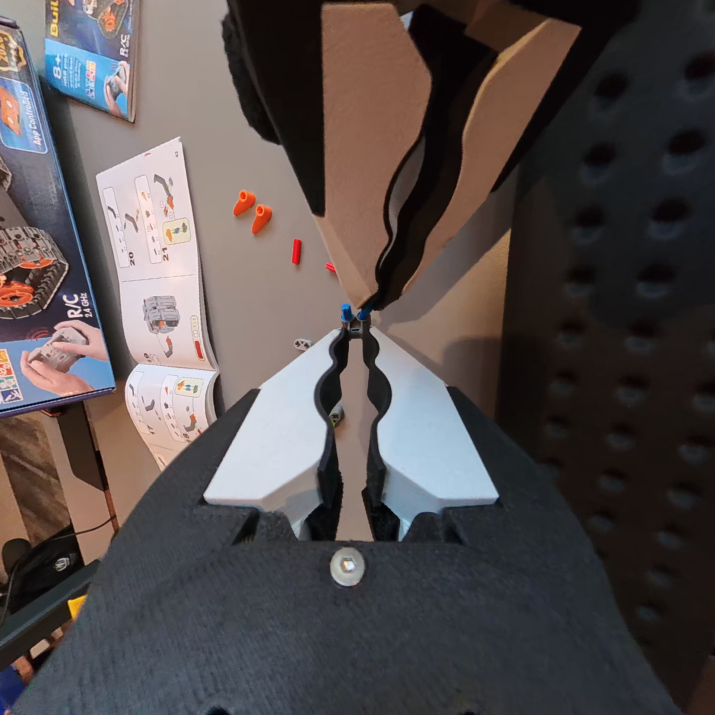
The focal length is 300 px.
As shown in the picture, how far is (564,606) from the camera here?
4.9 cm

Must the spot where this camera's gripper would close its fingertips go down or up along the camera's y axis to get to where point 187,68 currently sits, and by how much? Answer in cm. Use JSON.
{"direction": "up", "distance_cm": 18.9}

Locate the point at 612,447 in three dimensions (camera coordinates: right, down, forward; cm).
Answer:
(11.3, 4.0, 13.2)

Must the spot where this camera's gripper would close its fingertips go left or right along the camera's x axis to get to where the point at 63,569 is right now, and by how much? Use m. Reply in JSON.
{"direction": "left", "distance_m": 1.814}

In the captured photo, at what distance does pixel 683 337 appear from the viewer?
114mm

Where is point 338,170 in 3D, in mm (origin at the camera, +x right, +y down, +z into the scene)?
(-5, -46, 74)

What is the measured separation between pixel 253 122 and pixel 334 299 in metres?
0.124

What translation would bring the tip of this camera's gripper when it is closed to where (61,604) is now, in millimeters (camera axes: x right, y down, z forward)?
(-452, 391, 306)

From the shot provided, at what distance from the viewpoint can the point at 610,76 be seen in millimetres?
107

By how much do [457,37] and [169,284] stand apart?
0.891ft

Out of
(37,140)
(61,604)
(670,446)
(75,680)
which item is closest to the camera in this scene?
(75,680)

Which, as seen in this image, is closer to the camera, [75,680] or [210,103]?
[75,680]

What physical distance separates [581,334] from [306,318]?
160 mm

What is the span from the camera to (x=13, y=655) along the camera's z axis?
41.8 centimetres

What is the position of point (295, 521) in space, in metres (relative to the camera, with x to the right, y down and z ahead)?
(-0.015, 0.039, 0.072)

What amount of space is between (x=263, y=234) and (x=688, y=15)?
21.1cm

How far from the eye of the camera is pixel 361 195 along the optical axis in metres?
0.082

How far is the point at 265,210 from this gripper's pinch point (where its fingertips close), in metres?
0.116

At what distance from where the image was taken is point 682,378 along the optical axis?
11.7 cm

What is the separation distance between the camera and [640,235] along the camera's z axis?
0.370 ft

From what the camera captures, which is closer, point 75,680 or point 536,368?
point 75,680

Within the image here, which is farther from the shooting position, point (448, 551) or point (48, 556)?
point (48, 556)

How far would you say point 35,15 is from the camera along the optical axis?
27.1cm

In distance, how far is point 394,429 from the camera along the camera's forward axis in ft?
0.264

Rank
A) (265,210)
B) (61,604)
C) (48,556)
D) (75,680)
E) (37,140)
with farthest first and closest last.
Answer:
1. (48,556)
2. (61,604)
3. (37,140)
4. (265,210)
5. (75,680)

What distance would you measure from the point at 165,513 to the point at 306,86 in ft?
0.294

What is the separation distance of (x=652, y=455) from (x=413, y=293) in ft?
0.431
